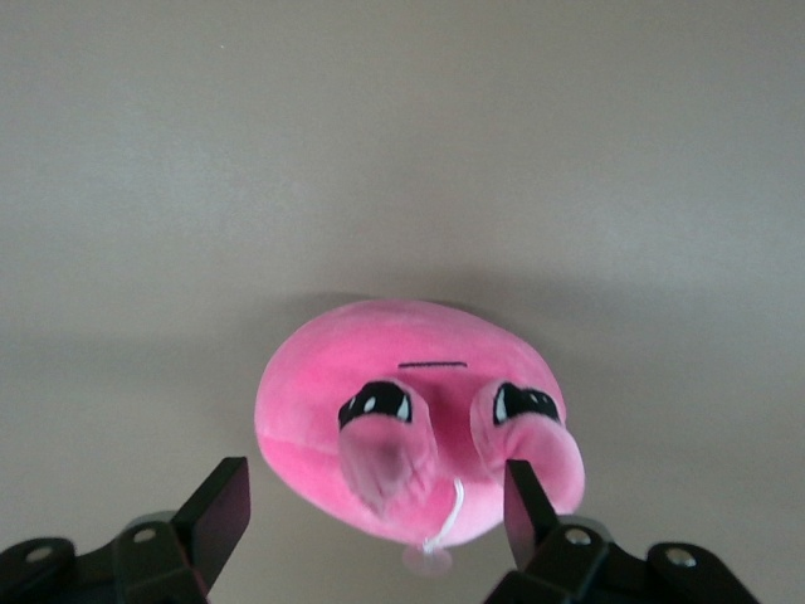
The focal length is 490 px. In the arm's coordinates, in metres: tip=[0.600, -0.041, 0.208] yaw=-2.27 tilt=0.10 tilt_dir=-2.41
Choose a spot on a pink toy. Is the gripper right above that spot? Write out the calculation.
Pink toy: pixel (395, 409)
Where the gripper would land: (373, 453)
Offset right in the image ≈ 0.010 m
Offset up in the image ≈ 0.014 m
Image right, in the arm's axes = (cos(yaw), sin(yaw)) = (cos(-2.27), sin(-2.27)) = (-0.644, -0.765)
Image up, in the arm's axes = (-sin(yaw), cos(yaw)) = (0.765, -0.644)
Move = offset right * image right + offset up * image up = 0.010 * (-0.644, -0.765) + 0.014 * (0.765, -0.644) = (0.004, -0.017) m
Target = tip + move = (0.600, -0.041) + (0.004, -0.017) = (0.604, -0.058) m
Length of the move = sqrt(0.004^2 + (-0.017)^2) = 0.017 m
Lined up (within 0.02 m)? 0.017 < 0.02, so yes
